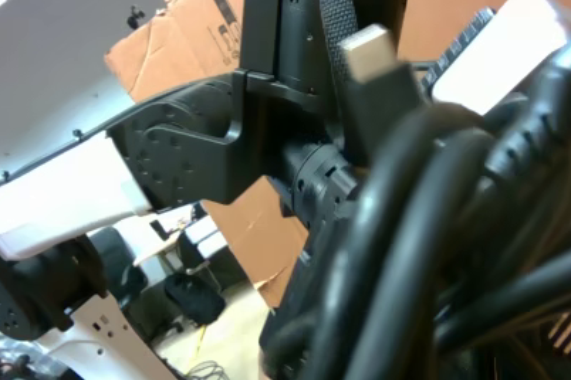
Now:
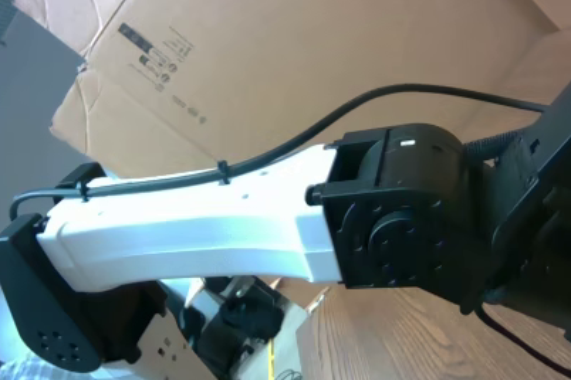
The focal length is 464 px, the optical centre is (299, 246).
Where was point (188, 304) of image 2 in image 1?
[136, 263]
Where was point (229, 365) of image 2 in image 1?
[153, 335]
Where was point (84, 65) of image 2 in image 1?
[164, 11]
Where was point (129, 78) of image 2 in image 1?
[202, 41]
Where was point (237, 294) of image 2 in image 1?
[187, 271]
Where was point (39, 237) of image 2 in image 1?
moved
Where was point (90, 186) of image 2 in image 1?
moved
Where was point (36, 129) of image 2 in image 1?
[52, 37]
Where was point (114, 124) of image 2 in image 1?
[169, 76]
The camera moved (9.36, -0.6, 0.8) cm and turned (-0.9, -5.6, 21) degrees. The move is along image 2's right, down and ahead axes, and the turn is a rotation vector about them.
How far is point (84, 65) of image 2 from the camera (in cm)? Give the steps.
Same point in image 1: (164, 11)
Lens distortion: small
Corrected for the turn = (164, 11) rotated by (0.9, 5.6, -21) degrees = (136, 64)
Shift in x = 136 - 84 = 52 px
Pixels from centre = 136 - 299 = -163 px
Depth = (focal length * move right - pixels from centre * move ahead) / shift = (464 * 9.36 - (-163) * 0.8) / 52 = (4343.04 - (-130.4)) / 52 = 4473.44 / 52 = 86.0 cm
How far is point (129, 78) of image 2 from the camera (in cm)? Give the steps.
Same point in image 1: (202, 41)
Lens distortion: small
Corrected for the turn = (202, 41) rotated by (0.9, 5.6, -21) degrees = (180, 77)
Shift in x = 180 - 129 = 51 px
Pixels from centre = 180 - 299 = -119 px
Depth = (focal length * move right - pixels from centre * move ahead) / shift = (464 * 9.36 - (-119) * 0.8) / 51 = (4343.04 - (-95.2)) / 51 = 4438.24 / 51 = 87.0 cm
